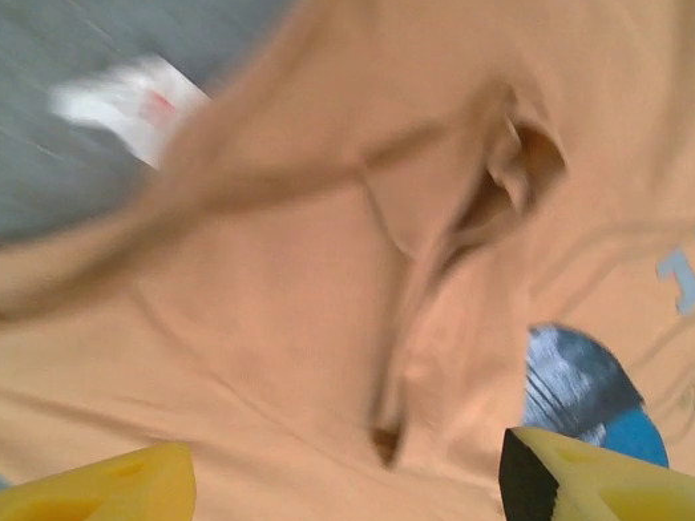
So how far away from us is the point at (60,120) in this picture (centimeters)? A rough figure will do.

15 centimeters

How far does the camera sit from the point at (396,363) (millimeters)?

189 millimeters

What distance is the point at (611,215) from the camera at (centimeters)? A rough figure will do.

19 centimeters

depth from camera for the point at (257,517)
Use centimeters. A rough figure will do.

19 centimeters

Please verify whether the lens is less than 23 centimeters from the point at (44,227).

yes

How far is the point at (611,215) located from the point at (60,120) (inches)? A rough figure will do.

7 inches

